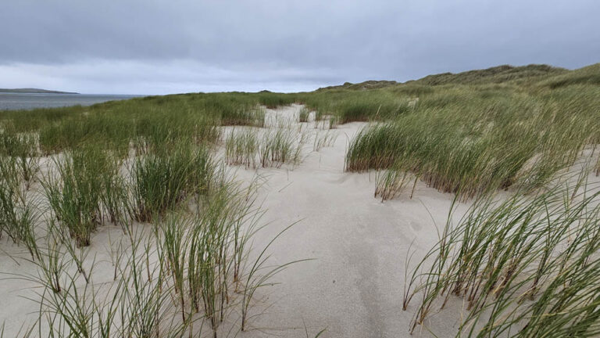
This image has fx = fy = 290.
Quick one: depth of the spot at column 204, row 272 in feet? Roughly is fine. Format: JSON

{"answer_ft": 5}

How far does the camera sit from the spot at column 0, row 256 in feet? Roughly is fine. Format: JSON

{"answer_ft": 6}

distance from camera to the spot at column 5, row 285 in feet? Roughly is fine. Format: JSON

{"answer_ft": 6}

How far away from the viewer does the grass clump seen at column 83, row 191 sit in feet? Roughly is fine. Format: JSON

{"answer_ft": 7}

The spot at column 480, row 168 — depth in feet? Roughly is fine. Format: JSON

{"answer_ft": 8}

